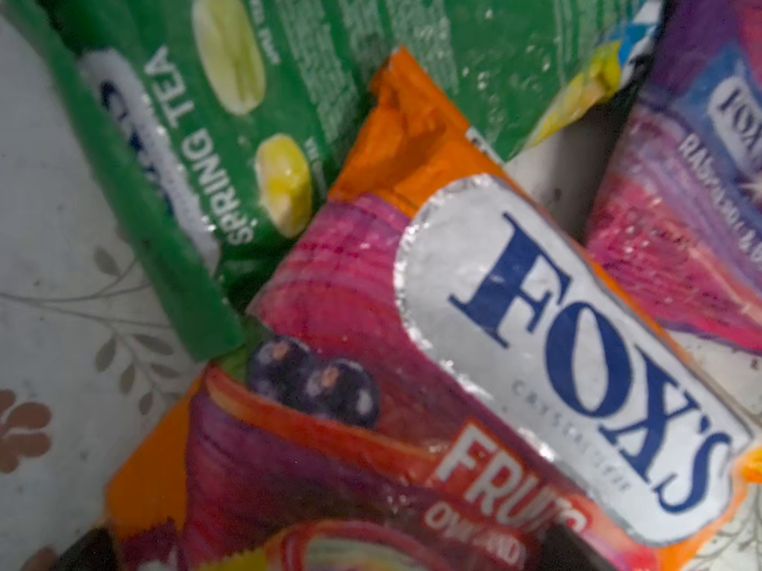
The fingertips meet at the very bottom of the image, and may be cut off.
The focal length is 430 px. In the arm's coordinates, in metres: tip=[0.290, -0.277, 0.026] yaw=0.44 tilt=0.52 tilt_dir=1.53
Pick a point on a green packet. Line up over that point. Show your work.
Green packet: at (230, 30)
Going straight down, the gripper lands at: (323, 557)
Error right in the picture ≈ -0.020 m
Error up in the picture ≈ 0.096 m
Picture right, in the arm's axes = (cos(yaw), sin(yaw)) = (cos(0.44), sin(0.44)) = (0.905, 0.426)
Picture up, in the arm's axes = (-sin(yaw), cos(yaw)) = (-0.426, 0.905)
Move = error right · picture right + error up · picture up = -0.020 · (0.905, 0.426) + 0.096 · (-0.426, 0.905) = (-0.059, 0.078) m
Target = tip + move = (0.290, -0.277) + (-0.059, 0.078) = (0.231, -0.199) m
Distance to move = √((-0.059)² + 0.078²) = 0.098 m
Lined up before moving (within 0.02 m)? 0.098 ≥ 0.02, so no
